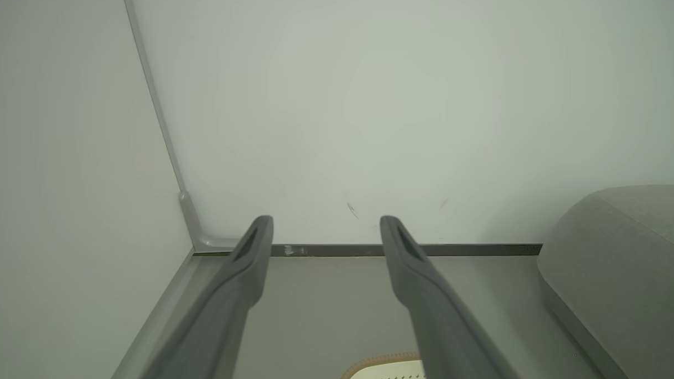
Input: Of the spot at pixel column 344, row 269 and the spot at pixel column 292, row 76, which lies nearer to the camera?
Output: The spot at pixel column 292, row 76
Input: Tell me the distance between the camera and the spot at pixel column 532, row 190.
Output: 780 mm
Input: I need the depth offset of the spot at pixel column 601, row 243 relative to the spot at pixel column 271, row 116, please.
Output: -205 mm
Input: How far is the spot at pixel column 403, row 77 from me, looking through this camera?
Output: 663 mm
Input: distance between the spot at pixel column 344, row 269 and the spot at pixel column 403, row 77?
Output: 573 mm
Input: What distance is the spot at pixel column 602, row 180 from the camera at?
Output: 757 mm
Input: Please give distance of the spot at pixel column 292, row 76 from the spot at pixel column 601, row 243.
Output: 758 mm
